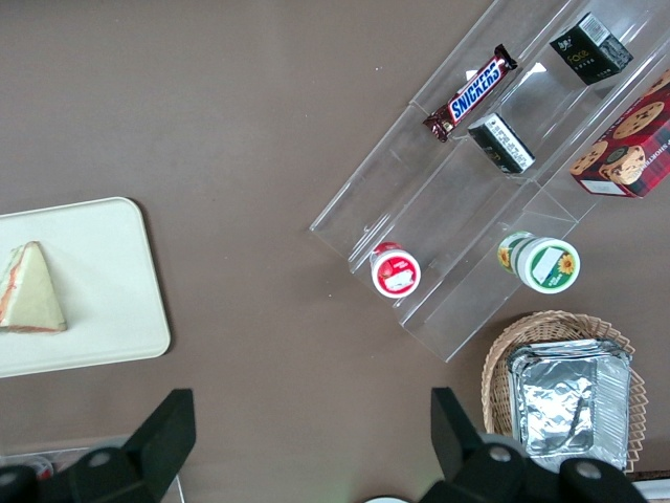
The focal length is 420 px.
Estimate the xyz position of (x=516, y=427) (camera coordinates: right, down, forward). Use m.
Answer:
(0.253, 0.258, 0.603)

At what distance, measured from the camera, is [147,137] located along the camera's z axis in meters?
0.599

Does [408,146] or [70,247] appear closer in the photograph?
[408,146]

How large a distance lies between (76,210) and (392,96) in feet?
1.605

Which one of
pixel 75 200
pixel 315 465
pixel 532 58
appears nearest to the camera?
pixel 532 58

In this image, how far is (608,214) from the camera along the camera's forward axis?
606 millimetres

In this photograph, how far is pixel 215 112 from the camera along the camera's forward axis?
0.589m

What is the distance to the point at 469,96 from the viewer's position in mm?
487

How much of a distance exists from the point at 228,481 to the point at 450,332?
1.472ft

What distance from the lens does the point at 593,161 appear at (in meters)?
0.453

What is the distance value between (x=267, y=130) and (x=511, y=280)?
1.309 feet

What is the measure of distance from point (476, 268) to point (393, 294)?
242 mm

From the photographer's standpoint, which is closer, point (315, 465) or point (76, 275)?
point (76, 275)

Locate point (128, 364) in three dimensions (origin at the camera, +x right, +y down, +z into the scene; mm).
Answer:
(-340, 185, 666)

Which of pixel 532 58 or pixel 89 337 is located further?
pixel 89 337

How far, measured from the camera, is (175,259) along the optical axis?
0.632 m

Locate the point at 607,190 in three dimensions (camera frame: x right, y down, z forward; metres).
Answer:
(0.280, -0.061, 0.441)

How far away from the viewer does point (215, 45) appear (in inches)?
22.52

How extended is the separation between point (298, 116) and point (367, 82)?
0.351 feet

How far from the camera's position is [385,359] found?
2.140 ft

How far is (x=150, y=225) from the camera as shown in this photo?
24.49 inches

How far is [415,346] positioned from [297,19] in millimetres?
501

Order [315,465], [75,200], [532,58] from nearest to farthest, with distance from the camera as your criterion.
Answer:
[532,58] → [75,200] → [315,465]
